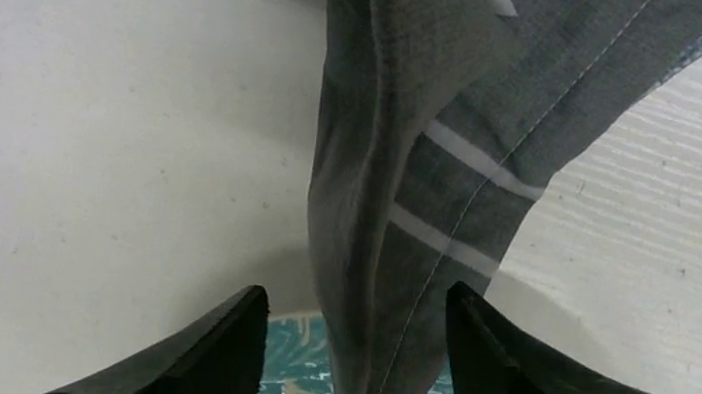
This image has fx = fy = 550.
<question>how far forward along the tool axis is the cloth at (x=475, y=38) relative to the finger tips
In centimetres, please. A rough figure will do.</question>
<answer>4</answer>
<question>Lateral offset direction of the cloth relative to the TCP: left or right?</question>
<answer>right</answer>
